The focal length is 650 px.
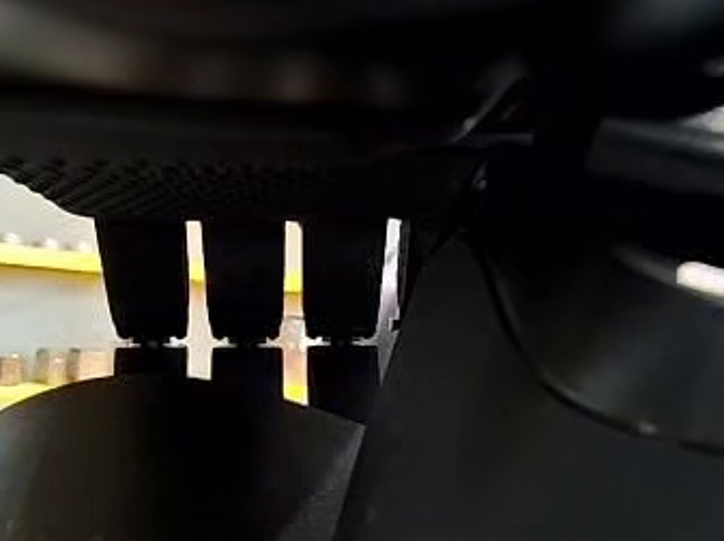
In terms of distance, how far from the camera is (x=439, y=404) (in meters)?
0.088

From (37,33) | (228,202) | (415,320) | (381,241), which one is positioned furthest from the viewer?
(381,241)

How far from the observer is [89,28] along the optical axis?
0.071 metres

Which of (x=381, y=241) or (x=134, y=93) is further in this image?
(x=381, y=241)

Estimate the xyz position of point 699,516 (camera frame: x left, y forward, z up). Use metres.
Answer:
(-0.039, 0.078, -0.029)

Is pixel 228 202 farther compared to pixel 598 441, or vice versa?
pixel 228 202

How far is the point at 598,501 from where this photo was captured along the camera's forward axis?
0.255 feet

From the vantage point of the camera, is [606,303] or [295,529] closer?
[606,303]

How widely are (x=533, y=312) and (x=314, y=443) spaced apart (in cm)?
8.8

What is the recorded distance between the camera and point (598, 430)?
2.98 inches

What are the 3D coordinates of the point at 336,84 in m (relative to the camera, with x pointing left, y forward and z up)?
(0.003, 0.079, 0.021)

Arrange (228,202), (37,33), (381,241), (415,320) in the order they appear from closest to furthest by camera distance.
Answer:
(37,33), (415,320), (228,202), (381,241)

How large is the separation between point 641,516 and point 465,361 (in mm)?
27

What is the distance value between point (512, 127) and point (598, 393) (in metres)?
0.034

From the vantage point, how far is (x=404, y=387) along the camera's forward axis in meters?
0.094

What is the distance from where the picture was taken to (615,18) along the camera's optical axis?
7.7 centimetres

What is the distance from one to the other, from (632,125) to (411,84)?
26mm

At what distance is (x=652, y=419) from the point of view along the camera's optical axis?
0.074m

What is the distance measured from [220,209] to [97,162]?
4.6 centimetres

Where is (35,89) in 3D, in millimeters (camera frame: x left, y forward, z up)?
(38, 75, 21)

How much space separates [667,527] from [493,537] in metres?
0.020

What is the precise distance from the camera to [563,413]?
7.6 cm

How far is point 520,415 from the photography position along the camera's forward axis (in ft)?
0.259
